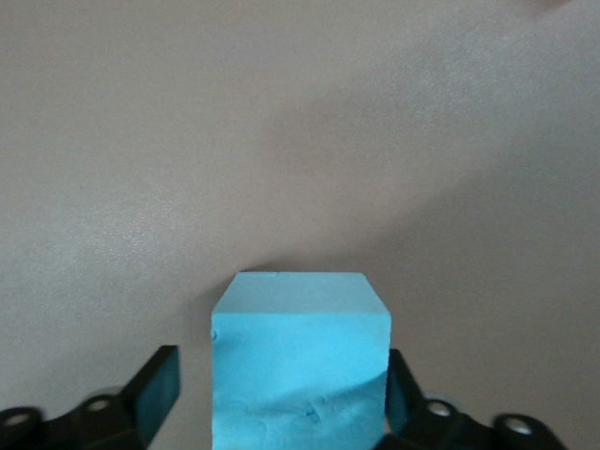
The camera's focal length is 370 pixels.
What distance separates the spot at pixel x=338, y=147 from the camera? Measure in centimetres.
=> 17.3
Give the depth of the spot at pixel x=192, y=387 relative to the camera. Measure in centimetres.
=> 18.8
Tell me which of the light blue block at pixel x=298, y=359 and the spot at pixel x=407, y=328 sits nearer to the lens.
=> light blue block at pixel x=298, y=359
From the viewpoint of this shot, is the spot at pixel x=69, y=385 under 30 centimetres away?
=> yes
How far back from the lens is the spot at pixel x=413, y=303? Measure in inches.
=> 7.2
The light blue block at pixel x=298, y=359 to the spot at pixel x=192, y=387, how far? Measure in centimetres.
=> 9.1
